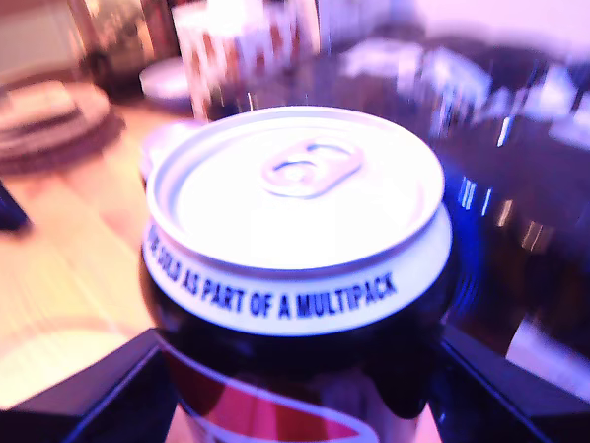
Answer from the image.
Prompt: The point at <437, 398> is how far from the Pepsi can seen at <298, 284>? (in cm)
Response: 6.6 centimetres

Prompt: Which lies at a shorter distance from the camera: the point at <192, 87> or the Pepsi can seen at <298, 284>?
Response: the Pepsi can seen at <298, 284>

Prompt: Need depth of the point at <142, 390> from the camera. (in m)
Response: 0.096 metres

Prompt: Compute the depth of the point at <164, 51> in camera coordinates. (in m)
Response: 0.725 metres

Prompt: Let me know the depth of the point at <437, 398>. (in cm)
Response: 11.1 centimetres

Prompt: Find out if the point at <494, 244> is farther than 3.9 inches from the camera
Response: yes

